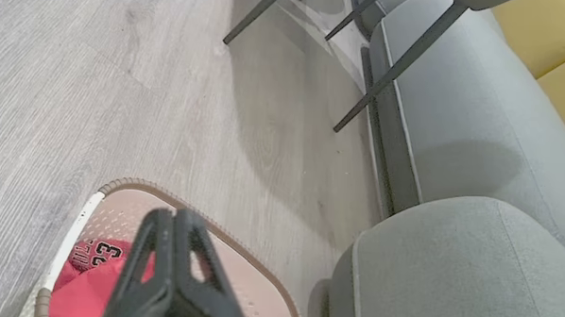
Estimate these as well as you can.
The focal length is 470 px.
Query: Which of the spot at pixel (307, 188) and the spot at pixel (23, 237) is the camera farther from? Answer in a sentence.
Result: Out of the spot at pixel (307, 188) and the spot at pixel (23, 237), the one further from the camera is the spot at pixel (307, 188).
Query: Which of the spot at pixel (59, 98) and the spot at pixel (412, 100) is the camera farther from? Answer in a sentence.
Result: Out of the spot at pixel (59, 98) and the spot at pixel (412, 100), the one further from the camera is the spot at pixel (412, 100).
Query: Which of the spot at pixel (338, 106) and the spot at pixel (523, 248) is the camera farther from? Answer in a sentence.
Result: Out of the spot at pixel (338, 106) and the spot at pixel (523, 248), the one further from the camera is the spot at pixel (338, 106).
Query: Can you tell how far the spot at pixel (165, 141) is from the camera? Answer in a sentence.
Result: From where the picture was taken, the spot at pixel (165, 141) is about 76.8 centimetres away.
